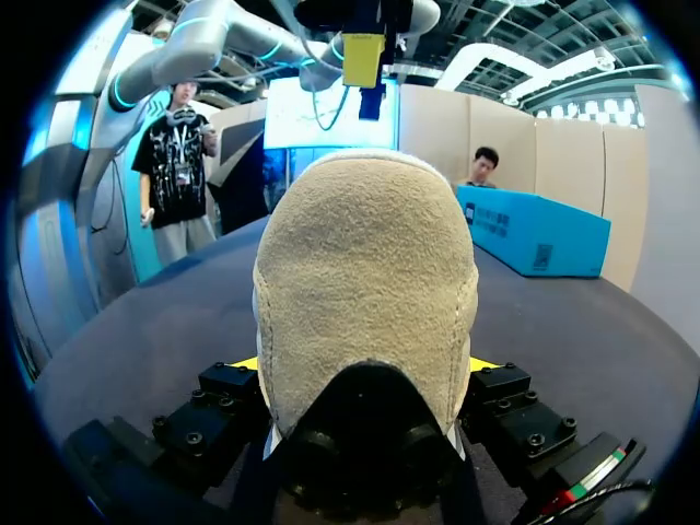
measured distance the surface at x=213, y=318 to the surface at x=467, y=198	0.61 m
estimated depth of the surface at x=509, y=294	0.27 m
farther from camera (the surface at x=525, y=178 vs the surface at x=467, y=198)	The surface at x=525, y=178
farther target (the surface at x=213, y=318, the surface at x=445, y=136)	The surface at x=445, y=136
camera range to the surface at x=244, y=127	1.89 m
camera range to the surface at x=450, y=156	1.75 m
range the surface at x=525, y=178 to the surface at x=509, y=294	2.24 m
